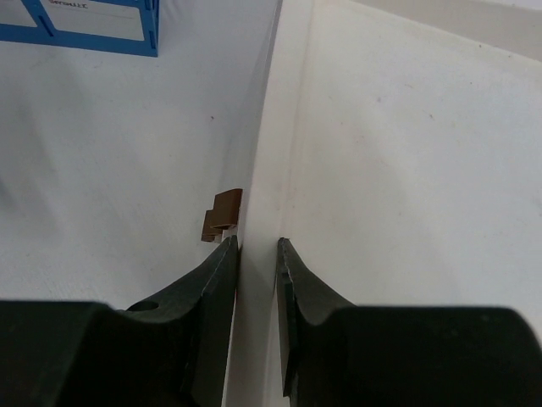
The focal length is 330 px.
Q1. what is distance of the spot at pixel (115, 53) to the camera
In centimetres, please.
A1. It's 37.8 centimetres away.

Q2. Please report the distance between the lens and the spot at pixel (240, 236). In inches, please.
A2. Roughly 5.5 inches from the viewpoint.

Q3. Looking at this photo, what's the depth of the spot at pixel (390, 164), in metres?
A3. Around 0.171 metres.

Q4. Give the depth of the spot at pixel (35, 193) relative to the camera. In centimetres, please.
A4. The spot at pixel (35, 193) sits about 33.8 centimetres away.

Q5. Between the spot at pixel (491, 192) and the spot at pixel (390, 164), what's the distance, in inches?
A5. Close to 2.4 inches.

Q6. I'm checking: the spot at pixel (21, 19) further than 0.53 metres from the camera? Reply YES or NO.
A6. NO

